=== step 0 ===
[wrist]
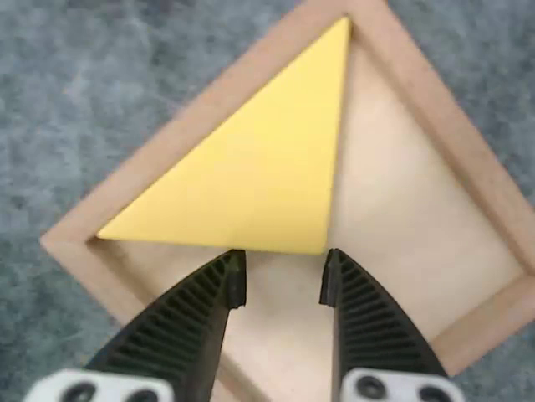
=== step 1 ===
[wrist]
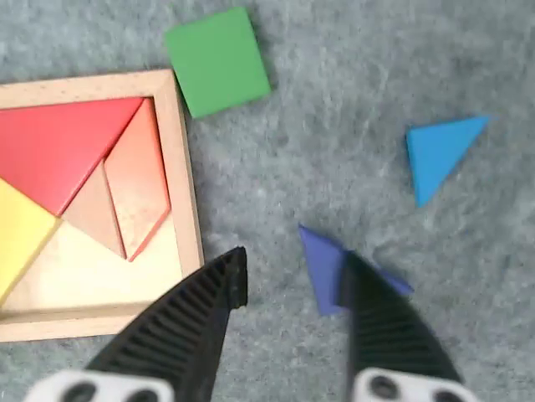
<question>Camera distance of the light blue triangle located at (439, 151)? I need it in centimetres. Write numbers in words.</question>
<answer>seventeen centimetres</answer>
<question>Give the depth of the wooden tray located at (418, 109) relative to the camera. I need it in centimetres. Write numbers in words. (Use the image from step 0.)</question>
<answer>thirteen centimetres</answer>
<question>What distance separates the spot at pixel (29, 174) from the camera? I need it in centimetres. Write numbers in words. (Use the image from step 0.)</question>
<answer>fourteen centimetres</answer>
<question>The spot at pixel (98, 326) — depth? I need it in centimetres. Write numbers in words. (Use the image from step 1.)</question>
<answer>nineteen centimetres</answer>
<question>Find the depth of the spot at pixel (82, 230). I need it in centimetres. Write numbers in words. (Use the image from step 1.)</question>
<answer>eighteen centimetres</answer>
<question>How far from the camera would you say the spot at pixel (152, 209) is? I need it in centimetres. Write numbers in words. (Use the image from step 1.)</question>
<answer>eighteen centimetres</answer>
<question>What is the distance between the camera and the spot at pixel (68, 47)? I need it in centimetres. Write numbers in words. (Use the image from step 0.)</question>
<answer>thirteen centimetres</answer>
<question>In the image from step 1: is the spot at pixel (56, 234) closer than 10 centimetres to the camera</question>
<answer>nope</answer>
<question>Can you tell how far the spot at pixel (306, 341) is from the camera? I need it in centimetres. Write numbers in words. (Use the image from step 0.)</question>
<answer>sixteen centimetres</answer>
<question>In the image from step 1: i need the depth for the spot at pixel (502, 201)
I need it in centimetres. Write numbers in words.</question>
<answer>eighteen centimetres</answer>
